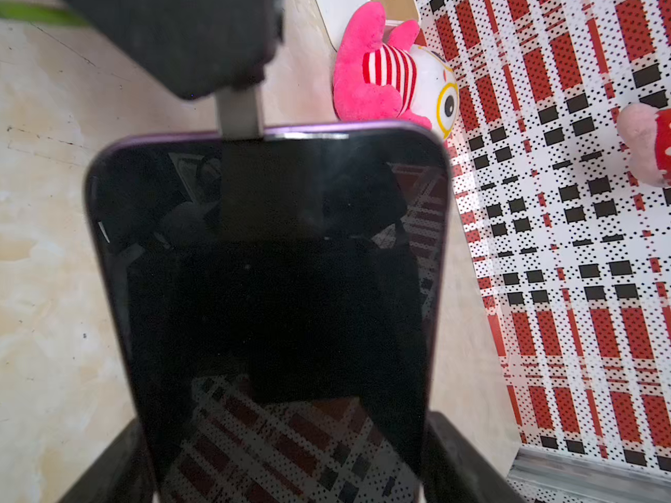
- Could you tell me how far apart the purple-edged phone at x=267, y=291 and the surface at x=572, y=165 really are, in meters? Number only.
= 0.599
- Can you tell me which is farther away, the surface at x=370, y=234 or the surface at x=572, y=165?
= surface at x=572, y=165
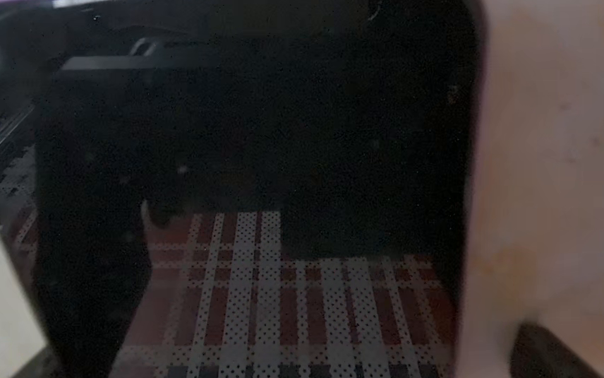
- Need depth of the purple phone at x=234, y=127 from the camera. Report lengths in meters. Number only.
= 0.064
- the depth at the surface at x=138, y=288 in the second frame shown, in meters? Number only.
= 0.080
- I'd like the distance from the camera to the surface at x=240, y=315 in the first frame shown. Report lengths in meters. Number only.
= 0.076
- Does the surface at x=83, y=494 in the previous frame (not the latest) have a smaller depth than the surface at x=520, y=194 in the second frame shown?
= Yep.
